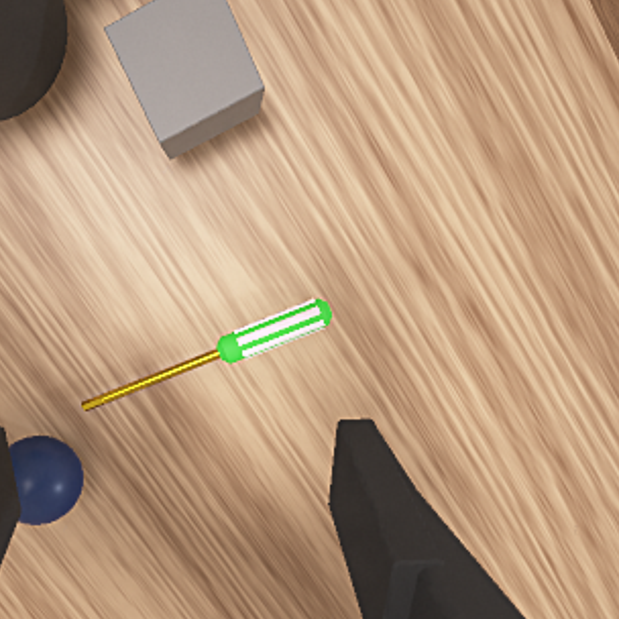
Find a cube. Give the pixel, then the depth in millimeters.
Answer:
(188, 64), 215 millimeters

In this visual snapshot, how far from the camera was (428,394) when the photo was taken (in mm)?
285

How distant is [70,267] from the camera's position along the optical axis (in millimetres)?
255

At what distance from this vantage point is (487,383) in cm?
28.8

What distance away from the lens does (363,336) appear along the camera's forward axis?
277 millimetres

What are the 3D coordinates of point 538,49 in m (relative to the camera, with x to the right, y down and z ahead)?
(0.091, -0.104, 0.275)

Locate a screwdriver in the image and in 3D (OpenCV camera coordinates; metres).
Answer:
(237, 345), at (-0.032, 0.016, 0.256)

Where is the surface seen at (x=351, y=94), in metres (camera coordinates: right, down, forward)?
(0.015, -0.088, 0.266)

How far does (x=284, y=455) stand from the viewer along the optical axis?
0.912 feet

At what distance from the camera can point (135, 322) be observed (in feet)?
0.859

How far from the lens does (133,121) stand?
25.4 cm

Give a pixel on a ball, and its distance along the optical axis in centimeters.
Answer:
(45, 479), 22.7 centimeters

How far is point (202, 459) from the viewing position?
0.273 meters
